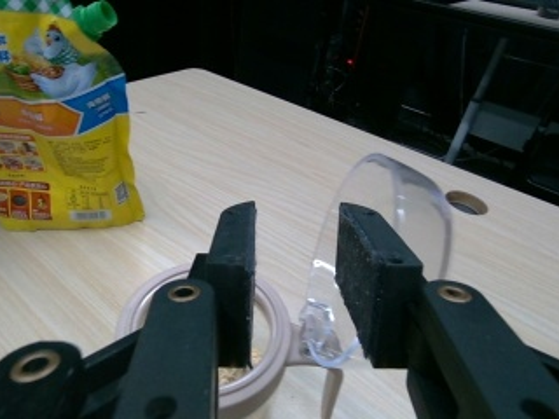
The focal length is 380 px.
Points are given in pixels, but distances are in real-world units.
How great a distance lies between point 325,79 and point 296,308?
75.35 inches

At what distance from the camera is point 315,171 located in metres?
0.481

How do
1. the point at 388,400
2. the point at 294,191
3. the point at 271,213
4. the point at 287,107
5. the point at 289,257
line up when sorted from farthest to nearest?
the point at 287,107 → the point at 294,191 → the point at 271,213 → the point at 289,257 → the point at 388,400

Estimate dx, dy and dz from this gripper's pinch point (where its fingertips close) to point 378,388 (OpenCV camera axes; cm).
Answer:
(6.3, 11.6, 14.9)

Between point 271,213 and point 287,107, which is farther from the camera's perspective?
point 287,107

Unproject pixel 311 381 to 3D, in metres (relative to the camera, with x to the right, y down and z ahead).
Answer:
(0.022, 0.117, 0.258)

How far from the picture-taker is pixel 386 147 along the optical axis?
22.20 inches

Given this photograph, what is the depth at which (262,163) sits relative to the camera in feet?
1.573

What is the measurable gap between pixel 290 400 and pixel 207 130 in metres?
0.387

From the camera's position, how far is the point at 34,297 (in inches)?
10.94

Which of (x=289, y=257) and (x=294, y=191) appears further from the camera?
(x=294, y=191)

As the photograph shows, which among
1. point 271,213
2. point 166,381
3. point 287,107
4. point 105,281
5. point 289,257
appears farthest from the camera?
point 287,107

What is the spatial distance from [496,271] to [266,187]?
0.250m

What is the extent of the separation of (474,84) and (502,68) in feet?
0.638

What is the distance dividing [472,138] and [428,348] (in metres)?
1.846

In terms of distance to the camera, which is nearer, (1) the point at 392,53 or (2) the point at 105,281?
(2) the point at 105,281

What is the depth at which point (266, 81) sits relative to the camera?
180.7 cm

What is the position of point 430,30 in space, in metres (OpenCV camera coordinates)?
(0.698, -0.830, 1.776)

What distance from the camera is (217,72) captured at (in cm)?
172.7

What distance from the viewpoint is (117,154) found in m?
0.307

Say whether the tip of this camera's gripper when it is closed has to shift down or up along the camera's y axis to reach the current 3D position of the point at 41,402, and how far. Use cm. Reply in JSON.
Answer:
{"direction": "down", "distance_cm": 1.9}

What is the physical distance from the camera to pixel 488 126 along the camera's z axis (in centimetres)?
159.1

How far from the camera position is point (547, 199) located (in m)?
1.048

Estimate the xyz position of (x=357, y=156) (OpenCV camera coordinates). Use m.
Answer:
(0.106, -0.073, 0.528)

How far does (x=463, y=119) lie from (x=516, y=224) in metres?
1.312

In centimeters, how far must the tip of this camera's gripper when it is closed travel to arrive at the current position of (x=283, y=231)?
26.8

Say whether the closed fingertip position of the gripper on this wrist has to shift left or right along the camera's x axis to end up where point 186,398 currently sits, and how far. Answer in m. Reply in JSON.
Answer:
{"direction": "left", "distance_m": 0.016}
